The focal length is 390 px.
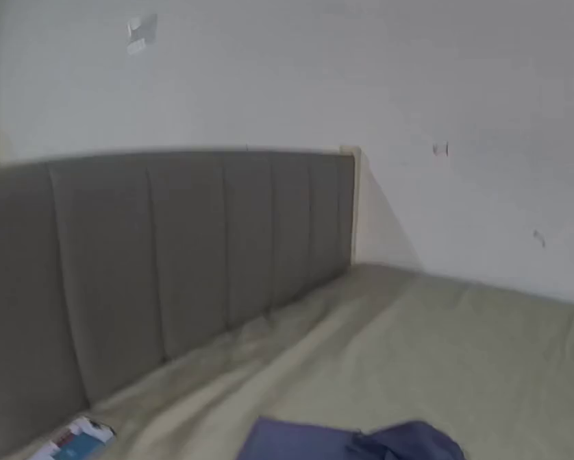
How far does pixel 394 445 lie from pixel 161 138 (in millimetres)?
1657

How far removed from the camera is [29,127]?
2408 millimetres

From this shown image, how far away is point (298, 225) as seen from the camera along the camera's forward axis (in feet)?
3.046

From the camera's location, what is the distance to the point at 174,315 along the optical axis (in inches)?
24.12

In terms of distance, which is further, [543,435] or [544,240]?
[544,240]

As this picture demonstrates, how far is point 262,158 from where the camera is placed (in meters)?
0.788

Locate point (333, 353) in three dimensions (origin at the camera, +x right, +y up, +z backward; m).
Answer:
(0.079, -0.211, -0.642)

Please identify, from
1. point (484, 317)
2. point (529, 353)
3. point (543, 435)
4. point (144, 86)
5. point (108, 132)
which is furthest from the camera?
point (108, 132)

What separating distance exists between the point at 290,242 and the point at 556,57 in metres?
0.934

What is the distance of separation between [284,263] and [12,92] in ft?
9.728

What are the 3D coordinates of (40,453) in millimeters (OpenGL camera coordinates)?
(-315, -251, -363)

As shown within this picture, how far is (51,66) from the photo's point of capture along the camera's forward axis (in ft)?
7.130

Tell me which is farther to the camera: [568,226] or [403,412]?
[568,226]

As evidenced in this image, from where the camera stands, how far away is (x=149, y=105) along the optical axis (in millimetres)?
1736

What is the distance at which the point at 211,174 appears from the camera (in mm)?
667

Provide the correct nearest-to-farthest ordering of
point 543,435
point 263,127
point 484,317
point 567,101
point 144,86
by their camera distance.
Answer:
1. point 543,435
2. point 484,317
3. point 567,101
4. point 263,127
5. point 144,86

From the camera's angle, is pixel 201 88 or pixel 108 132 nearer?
pixel 201 88

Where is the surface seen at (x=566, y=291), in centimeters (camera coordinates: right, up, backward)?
(83.3, -14.1, -95.6)

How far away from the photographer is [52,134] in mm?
2236

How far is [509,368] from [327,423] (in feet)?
1.191

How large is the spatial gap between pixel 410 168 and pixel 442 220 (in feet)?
0.617

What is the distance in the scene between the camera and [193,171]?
0.629m

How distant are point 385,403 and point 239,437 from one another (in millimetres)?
213
